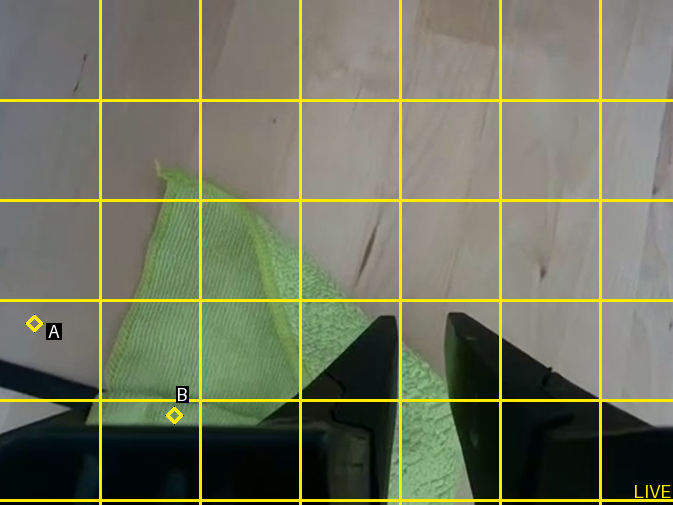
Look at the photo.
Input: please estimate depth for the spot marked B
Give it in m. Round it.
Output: That's 0.20 m.
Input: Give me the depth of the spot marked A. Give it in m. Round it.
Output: Approximately 0.22 m.
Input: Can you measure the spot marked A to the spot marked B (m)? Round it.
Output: 0.08 m or so.
